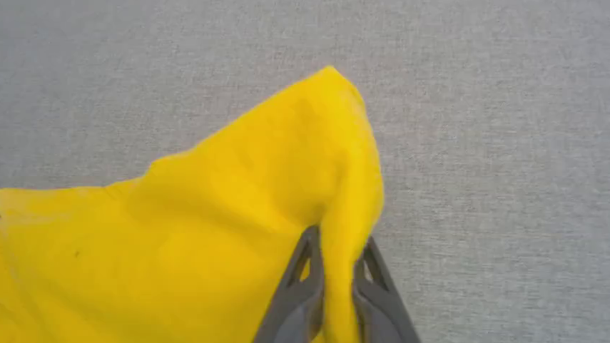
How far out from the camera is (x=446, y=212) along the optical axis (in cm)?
17.3

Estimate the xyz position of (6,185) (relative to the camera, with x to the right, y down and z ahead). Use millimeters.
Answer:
(-198, 10, 239)

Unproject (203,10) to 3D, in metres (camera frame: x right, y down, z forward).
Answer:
(-0.079, -0.127, 0.293)

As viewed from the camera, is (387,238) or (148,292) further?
(387,238)

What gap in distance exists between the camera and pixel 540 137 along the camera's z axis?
183mm

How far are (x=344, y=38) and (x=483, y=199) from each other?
5.59 inches

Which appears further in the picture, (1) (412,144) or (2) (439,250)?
(1) (412,144)

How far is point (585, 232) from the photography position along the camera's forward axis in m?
0.157

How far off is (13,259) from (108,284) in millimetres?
61

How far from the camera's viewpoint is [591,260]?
15.1 centimetres

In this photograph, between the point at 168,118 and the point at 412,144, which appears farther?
the point at 168,118

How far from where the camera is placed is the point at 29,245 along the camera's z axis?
0.526 ft

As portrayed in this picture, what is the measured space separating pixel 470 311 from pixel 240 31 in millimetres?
238

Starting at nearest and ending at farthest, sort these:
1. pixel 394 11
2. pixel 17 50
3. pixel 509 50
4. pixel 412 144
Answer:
pixel 412 144 → pixel 509 50 → pixel 394 11 → pixel 17 50

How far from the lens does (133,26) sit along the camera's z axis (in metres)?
0.299

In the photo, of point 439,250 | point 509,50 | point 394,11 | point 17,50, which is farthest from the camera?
point 17,50

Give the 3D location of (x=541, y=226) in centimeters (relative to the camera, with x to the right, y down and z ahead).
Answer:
(11.4, 2.6, 16.1)

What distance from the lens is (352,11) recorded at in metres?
0.262

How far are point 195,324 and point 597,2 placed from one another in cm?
30.6

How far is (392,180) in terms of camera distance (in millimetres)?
186

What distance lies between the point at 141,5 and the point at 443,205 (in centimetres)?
29.5

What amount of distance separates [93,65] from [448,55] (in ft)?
0.846

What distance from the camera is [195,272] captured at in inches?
5.21
